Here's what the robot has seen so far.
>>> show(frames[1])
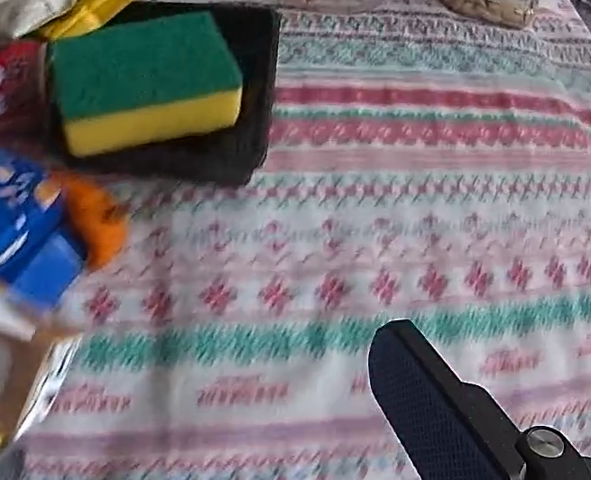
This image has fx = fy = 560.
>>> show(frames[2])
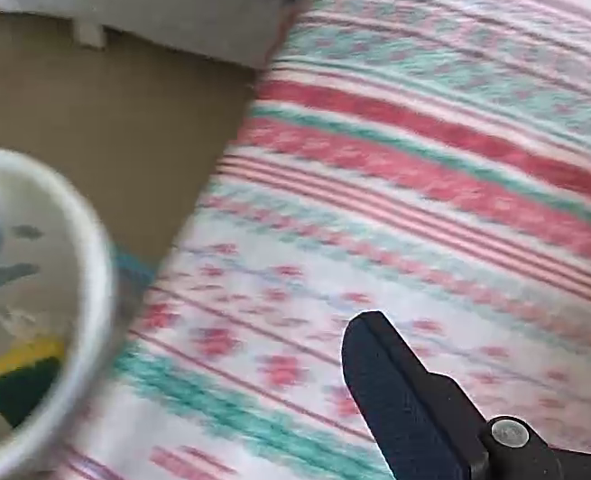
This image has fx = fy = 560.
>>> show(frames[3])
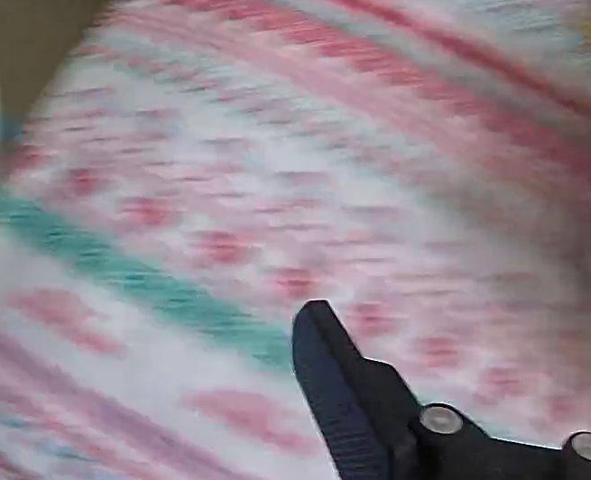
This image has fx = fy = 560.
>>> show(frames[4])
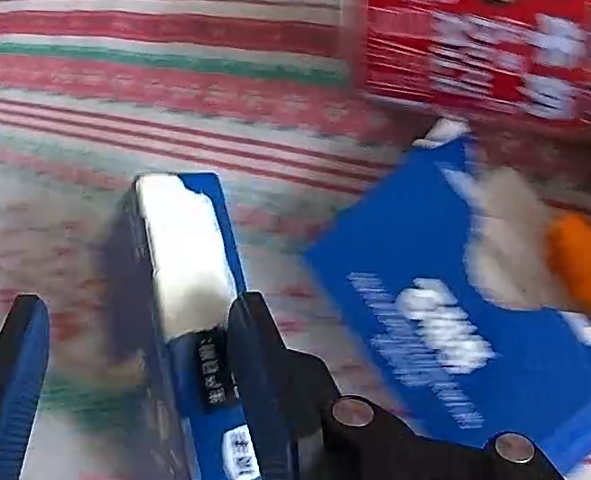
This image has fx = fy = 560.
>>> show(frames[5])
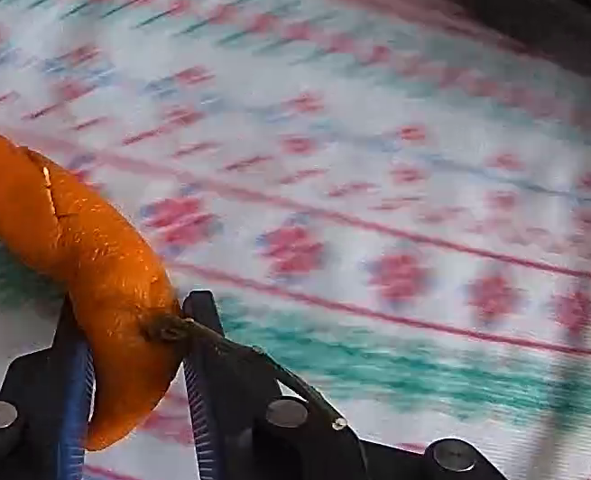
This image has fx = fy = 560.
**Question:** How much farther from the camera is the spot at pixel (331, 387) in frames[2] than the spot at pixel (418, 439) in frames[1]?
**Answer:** 101 mm.

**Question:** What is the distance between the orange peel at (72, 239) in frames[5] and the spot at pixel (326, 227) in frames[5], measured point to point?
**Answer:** 60 mm.

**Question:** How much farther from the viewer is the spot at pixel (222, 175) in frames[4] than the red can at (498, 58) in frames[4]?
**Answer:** 58 mm.

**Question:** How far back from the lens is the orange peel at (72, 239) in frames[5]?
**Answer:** 107 mm.

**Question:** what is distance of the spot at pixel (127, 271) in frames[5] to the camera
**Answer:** 107 mm.

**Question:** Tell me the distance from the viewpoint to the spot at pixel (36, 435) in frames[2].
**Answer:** 204 mm.

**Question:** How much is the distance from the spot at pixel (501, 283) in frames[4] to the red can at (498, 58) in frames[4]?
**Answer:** 65 mm.

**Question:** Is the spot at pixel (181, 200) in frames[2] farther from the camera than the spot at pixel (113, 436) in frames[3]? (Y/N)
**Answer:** Y.

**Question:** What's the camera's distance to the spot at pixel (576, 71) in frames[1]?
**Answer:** 410 mm.

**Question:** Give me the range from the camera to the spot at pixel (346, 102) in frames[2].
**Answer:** 257 mm.

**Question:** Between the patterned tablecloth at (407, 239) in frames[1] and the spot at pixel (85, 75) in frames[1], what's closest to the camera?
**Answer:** The spot at pixel (85, 75) in frames[1].

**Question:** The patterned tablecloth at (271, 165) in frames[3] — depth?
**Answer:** 197 mm.

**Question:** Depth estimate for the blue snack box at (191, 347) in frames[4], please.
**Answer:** 129 mm.

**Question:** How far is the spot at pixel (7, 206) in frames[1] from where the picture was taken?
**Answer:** 219 mm.

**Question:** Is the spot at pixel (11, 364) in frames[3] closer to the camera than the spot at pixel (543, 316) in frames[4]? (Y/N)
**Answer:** N.

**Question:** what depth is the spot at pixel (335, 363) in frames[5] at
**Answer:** 132 mm.

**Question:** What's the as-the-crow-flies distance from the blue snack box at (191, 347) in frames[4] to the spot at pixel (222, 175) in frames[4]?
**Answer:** 77 mm.

